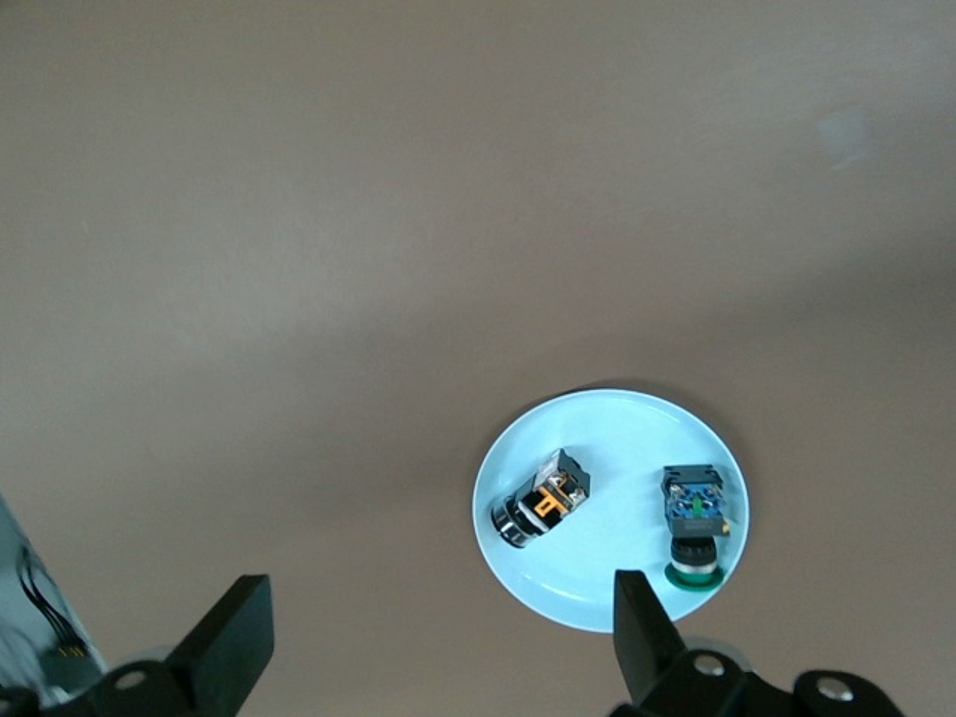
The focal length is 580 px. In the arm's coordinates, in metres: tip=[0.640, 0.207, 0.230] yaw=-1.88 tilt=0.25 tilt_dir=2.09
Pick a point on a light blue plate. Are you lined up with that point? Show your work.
Light blue plate: pixel (622, 433)
Where the gripper would land: (527, 361)
Offset right in the picture ~ 0.065 m
Offset up in the picture ~ -0.048 m
Picture right, in the arm's axes = (cos(yaw), sin(yaw)) = (cos(-1.88), sin(-1.88)) = (-0.304, -0.953)
Picture up, in the arm's axes = (-sin(yaw), cos(yaw)) = (0.953, -0.304)
Move = offset right * picture right + offset up * picture up = 0.065 * (-0.304, -0.953) + (-0.048) * (0.953, -0.304) = (-0.066, -0.047) m
New position = tip + move = (0.640, 0.207) + (-0.066, -0.047) = (0.574, 0.160) m
Distance to move = sqrt((-0.066)**2 + (-0.047)**2) = 0.081 m
Lined up (within 0.02 m)? 0.081 >= 0.02, so no
